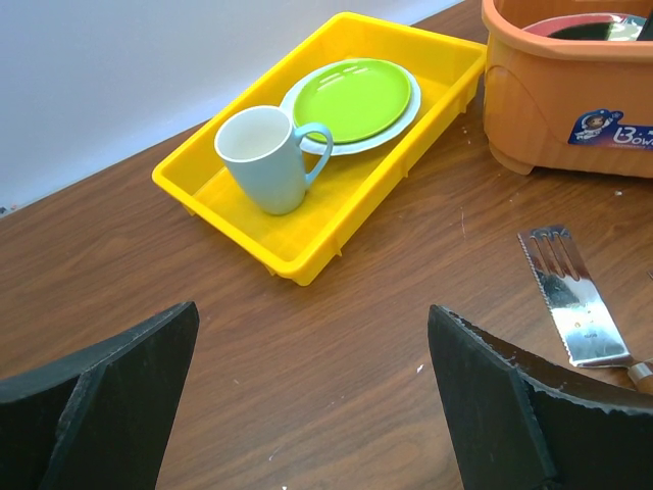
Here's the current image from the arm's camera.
What lateral direction in this image must the yellow tray at <293, 244> travel to become aligned with the gripper? Return JSON.
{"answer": "right"}

What should the robot do to move the yellow tray at <293, 244> to where the pale-blue handle at <313, 127> is? Give the distances along the camera's left/right, up/down and forward/back. Report lengths in centimeters. Count right and down and forward as positive. Return JSON.
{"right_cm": 2.5, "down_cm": -11.8, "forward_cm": -4.7}

To bring the lime green plate at <357, 97> into line with the stationary gripper, toward which side of the picture should it be moved? Return JSON.
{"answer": "left"}

Starting at the yellow tray at <293, 244> in the picture, would you move down or up to reach the lime green plate at <357, 97>? Return JSON.
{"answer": "up"}

